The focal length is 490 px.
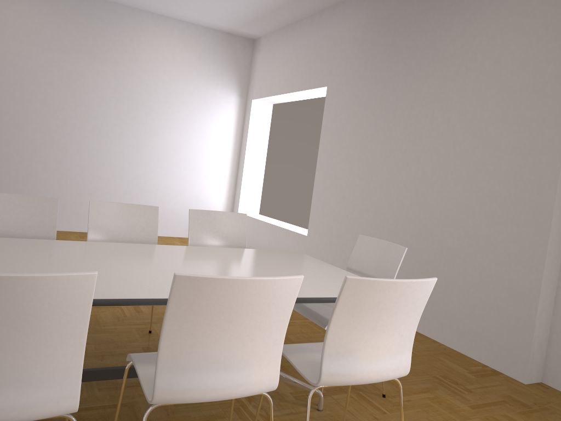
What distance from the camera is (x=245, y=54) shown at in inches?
328

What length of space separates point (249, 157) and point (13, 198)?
5.40 m

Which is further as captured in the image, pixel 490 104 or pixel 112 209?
pixel 490 104

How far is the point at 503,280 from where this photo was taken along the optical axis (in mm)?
3735

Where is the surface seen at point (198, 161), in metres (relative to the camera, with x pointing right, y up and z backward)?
(-1.38, 0.65, -8.15)

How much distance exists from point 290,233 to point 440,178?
2.74m

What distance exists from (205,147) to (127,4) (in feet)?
8.09

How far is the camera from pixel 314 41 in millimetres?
6574

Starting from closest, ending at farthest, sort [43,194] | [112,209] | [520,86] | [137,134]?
[112,209]
[520,86]
[43,194]
[137,134]

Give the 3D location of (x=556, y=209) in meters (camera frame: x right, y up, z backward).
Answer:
(1.96, -0.06, -3.45)

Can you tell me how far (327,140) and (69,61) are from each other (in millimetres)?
4015

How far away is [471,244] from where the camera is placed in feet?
13.2

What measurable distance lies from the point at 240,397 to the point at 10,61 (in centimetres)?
671

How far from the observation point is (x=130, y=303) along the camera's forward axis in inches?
74.2

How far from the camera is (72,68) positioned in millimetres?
7121

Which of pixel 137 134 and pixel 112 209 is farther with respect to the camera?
pixel 137 134

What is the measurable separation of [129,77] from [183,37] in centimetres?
111

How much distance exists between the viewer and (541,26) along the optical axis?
3.64 meters

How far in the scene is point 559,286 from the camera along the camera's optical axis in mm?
3531

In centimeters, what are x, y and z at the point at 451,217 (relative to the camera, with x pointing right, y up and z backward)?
(149, -15, -423)

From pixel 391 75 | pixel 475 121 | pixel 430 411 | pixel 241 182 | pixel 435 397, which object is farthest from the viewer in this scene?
pixel 241 182

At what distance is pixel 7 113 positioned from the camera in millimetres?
6802

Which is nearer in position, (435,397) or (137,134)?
(435,397)
